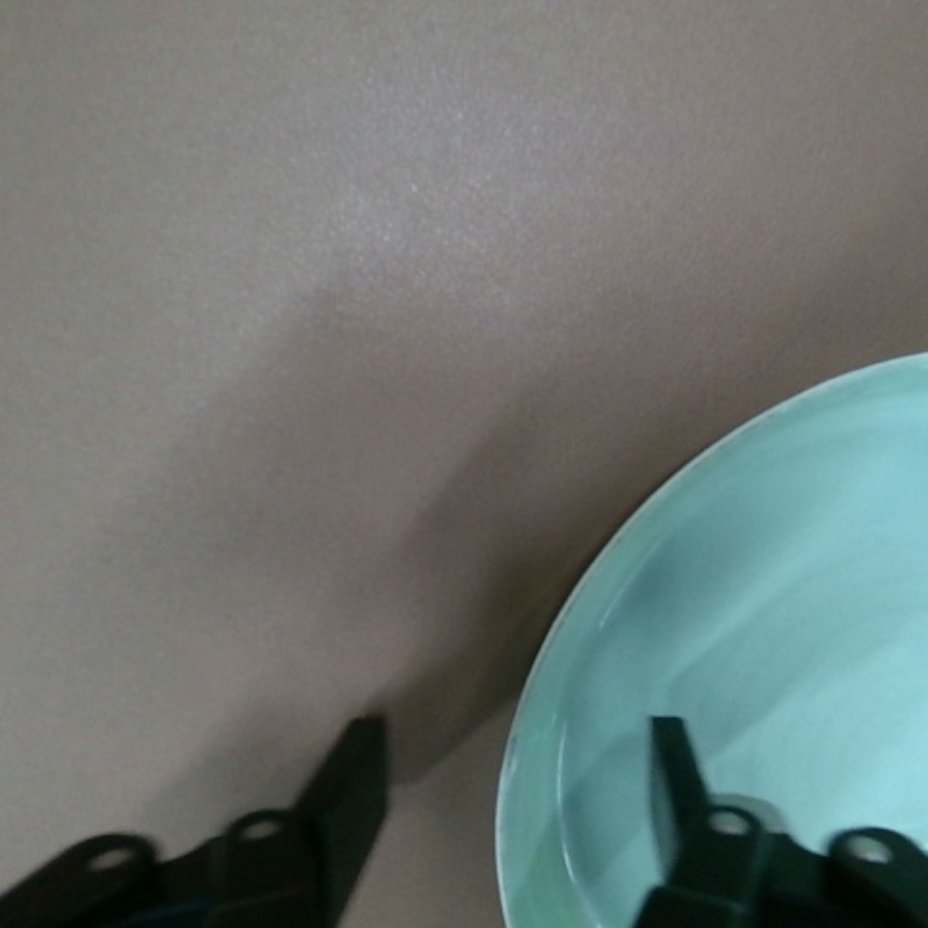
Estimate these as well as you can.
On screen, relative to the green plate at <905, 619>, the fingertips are lower.
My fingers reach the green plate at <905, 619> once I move 8.3cm to the right, 3.2cm up and 0.4cm back.
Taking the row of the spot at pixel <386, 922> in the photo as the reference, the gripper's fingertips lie above it.
